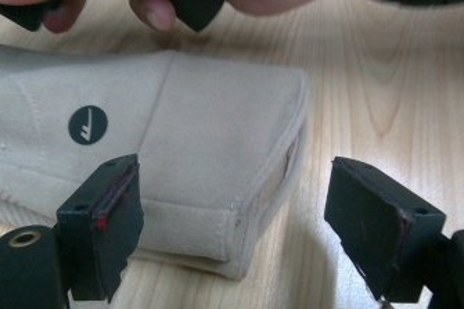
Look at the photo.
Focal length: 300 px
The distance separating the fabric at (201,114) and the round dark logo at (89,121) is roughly five centimetres.
